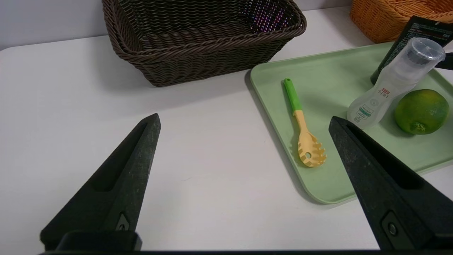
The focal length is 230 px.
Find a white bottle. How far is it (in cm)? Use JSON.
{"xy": [422, 53], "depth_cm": 25.5}
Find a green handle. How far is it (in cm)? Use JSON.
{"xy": [296, 105], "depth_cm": 37.5}
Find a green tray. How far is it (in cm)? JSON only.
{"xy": [329, 75], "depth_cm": 43.9}
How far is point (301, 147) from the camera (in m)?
0.334
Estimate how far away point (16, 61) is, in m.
0.404
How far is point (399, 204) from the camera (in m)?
0.072
